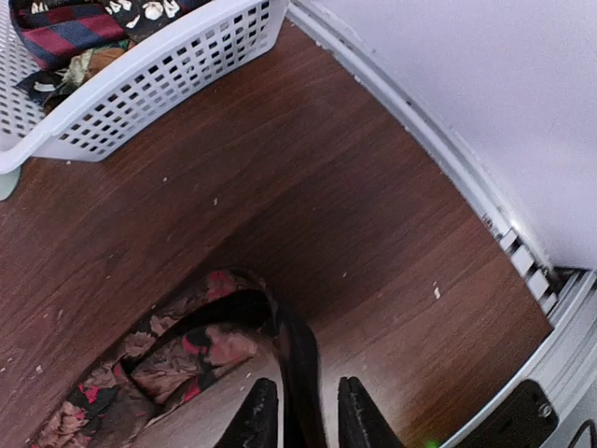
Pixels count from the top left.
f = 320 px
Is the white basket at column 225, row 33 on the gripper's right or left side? left
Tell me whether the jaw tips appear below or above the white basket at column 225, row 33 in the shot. below
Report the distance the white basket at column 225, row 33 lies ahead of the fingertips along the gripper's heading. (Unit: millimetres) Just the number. 148
